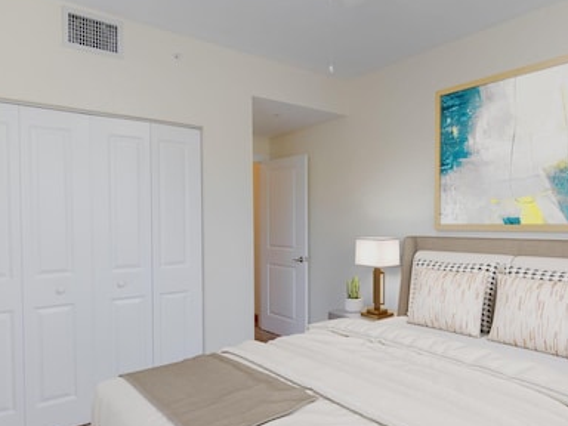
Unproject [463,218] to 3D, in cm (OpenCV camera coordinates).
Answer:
(134, 4, 308)

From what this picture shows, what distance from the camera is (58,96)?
9.62 feet

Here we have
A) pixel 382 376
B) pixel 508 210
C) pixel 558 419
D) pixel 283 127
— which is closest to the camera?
pixel 558 419

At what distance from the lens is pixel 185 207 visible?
11.2 feet

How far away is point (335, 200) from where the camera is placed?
14.3ft

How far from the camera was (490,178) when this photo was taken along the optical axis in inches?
115

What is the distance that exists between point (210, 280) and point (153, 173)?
2.99 ft

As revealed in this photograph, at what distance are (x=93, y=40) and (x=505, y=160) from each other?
9.36 ft

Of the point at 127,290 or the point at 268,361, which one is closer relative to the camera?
the point at 268,361

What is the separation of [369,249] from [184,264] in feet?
4.69

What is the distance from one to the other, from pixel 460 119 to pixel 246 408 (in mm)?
2559

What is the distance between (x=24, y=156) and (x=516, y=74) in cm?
317

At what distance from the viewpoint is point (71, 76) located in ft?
9.79

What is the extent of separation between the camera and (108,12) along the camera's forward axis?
3.08m

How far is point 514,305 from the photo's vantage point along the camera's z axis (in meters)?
2.25

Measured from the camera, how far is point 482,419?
132cm

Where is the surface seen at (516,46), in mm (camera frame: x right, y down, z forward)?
(1581, -1125, 2797)

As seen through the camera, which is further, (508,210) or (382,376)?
(508,210)

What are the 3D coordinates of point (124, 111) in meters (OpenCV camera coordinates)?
(-1.06, -0.69, 3.15)

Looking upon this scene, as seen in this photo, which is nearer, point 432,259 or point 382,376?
point 382,376

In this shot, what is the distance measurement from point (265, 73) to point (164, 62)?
2.76 feet

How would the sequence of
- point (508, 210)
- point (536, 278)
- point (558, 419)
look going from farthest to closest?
point (508, 210) → point (536, 278) → point (558, 419)

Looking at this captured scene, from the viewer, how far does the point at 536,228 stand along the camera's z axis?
2.63 metres
